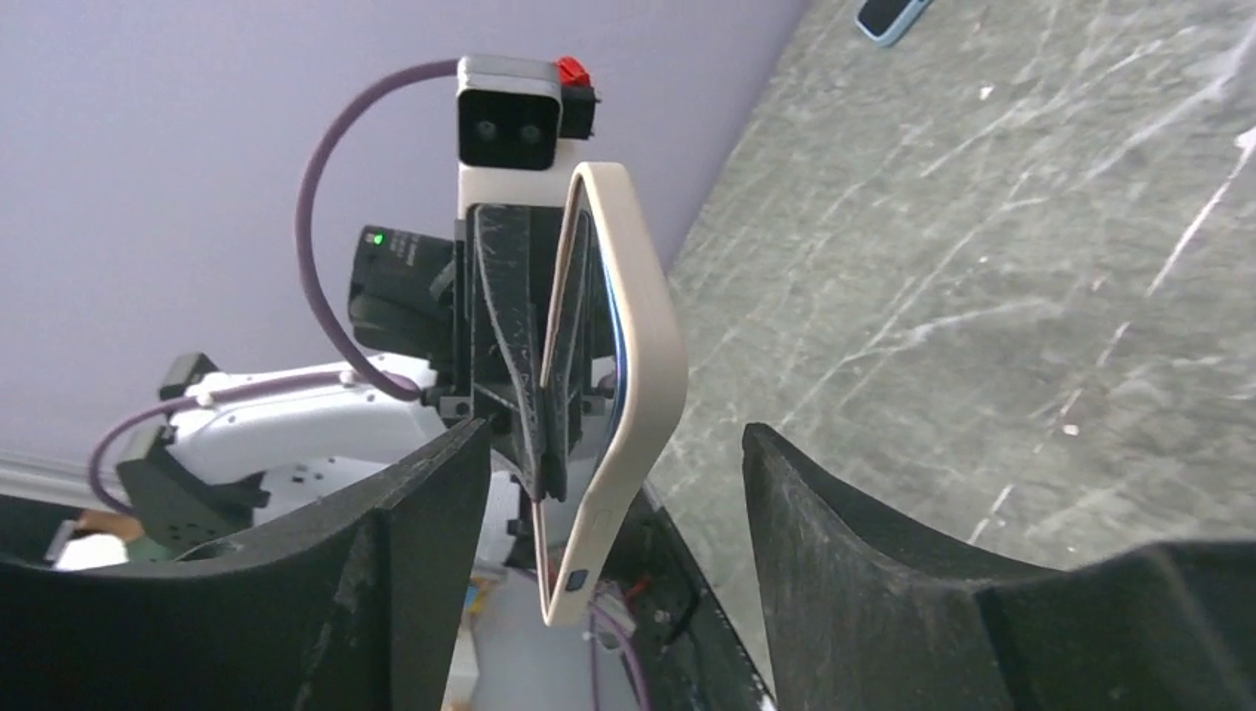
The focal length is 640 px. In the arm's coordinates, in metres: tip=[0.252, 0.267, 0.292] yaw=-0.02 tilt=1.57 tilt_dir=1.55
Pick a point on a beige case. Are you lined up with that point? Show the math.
Beige case: at (656, 359)
Where the gripper would land if lowered vertically: (1194, 636)
Gap right in the image: about 0.034 m, after correcting for the viewing angle (in raw pixels, the point is left of the landing spot)
Gap up in the image: about -0.006 m, after correcting for the viewing angle (in raw pixels, the point is above the landing spot)
Image right, in the arm's axes = (cos(yaw), sin(yaw)) = (cos(-0.02), sin(-0.02)) = (1.000, -0.020)
Image up, in the arm's axes = (-sin(yaw), cos(yaw)) = (0.020, 1.000)
Move = gap right * image right + gap up * image up = 0.034 * (1.000, -0.020) + (-0.006) * (0.020, 1.000) = (0.034, -0.007) m
Target = tip + move = (0.252, 0.267) + (0.034, -0.007) = (0.286, 0.260) m
Distance to move = sqrt(0.034^2 + (-0.007)^2) = 0.035 m
Lined up (within 0.02 m)? 0.035 >= 0.02, so no
